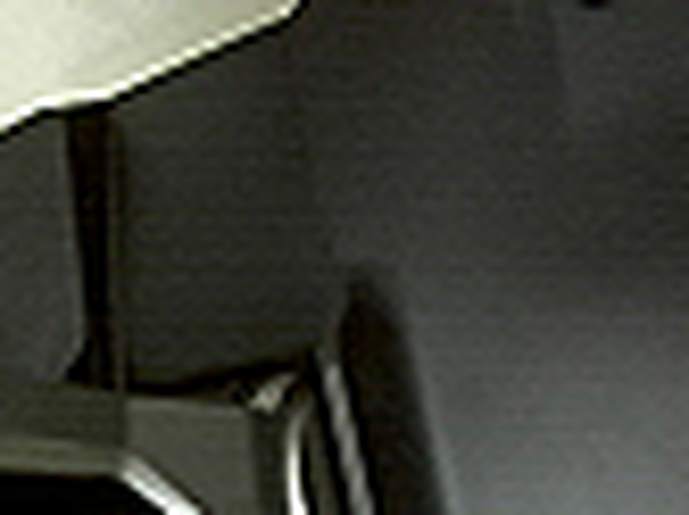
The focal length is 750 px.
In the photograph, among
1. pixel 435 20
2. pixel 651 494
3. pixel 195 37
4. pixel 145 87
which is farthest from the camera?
pixel 195 37

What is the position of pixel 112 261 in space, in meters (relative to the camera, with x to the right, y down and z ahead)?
(-0.172, 0.003, 0.540)

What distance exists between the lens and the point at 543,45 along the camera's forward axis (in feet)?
1.348

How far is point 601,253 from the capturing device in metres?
0.389

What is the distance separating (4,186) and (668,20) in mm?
452

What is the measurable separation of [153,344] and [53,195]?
5.34 inches

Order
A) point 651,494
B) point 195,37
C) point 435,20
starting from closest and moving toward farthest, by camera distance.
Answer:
point 651,494 < point 435,20 < point 195,37

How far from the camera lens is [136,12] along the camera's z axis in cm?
83.6

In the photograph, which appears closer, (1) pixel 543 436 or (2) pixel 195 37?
(1) pixel 543 436

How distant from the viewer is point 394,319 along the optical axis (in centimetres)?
41.0

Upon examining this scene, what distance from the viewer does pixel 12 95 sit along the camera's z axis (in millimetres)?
896

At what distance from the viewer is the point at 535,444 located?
38.2cm

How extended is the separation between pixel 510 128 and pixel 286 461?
20.7 centimetres

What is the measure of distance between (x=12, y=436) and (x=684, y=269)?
1.005 feet

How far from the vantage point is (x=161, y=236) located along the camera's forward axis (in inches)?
21.07

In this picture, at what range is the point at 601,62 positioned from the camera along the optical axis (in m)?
0.401

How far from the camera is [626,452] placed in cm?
37.2

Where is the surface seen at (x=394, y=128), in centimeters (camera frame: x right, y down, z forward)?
(2.6, -7.1, 43.0)

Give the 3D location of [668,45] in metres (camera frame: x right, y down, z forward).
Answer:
(0.152, -0.100, 0.391)

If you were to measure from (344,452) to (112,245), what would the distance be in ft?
0.875

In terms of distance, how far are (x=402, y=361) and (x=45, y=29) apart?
27.40 inches
